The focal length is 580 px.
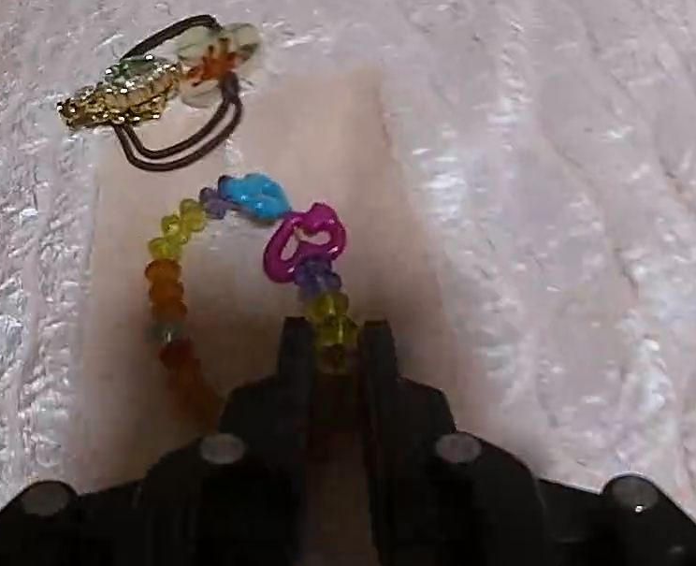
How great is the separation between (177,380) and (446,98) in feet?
0.362

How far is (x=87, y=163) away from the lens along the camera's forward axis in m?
0.183

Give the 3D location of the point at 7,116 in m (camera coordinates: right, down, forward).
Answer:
(-0.148, -0.067, 0.209)

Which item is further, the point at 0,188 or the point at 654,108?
the point at 0,188

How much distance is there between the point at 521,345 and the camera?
12.8cm

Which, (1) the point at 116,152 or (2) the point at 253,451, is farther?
(1) the point at 116,152

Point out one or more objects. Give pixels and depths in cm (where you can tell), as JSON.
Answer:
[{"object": "colourful bead bracelet", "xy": [166, 281]}, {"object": "gold ornament", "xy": [166, 94], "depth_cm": 18.7}]

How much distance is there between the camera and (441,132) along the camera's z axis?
0.157 metres

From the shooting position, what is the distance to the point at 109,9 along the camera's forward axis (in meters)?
0.229

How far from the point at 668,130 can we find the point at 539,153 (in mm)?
41

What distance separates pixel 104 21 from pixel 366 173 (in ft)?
0.526

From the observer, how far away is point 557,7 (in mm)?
173

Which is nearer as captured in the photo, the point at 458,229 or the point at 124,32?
the point at 458,229

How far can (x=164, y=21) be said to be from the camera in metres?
0.213

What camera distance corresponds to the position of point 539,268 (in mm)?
135

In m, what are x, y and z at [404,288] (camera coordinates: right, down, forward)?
(0.014, 0.001, 0.140)

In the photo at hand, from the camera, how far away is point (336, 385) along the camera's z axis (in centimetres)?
13.2

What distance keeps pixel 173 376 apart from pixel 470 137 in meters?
0.103
